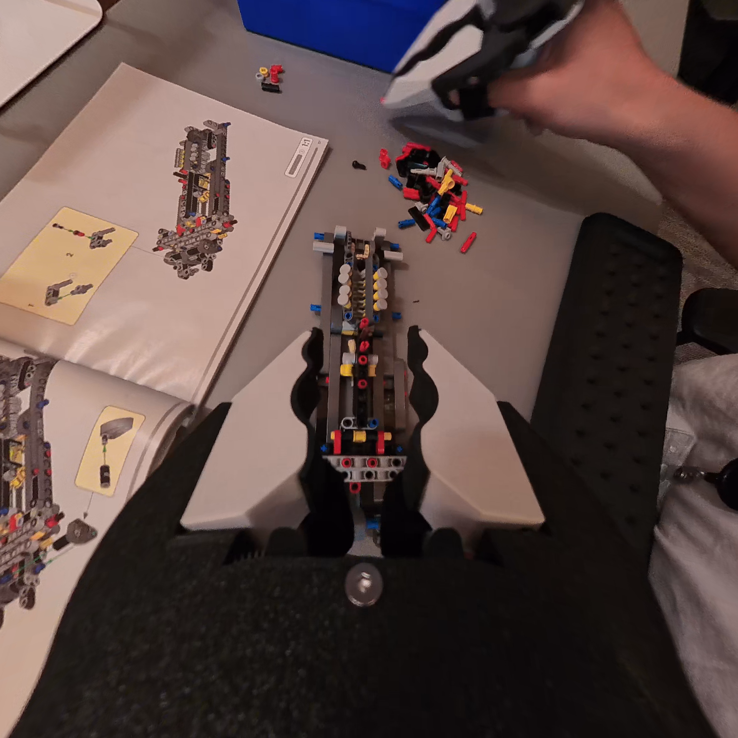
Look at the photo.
In terms of depth, which comes first from the camera: the point at (607, 191) or the point at (559, 328)?
the point at (559, 328)
The point at (416, 564) — depth? In centimetres, please.
5.2 centimeters
Report the depth value at the point at (274, 149). In centimetres, please.
27.5 centimeters
Which of the point at (617, 32) and the point at (172, 10) is the camera farther from?
the point at (172, 10)
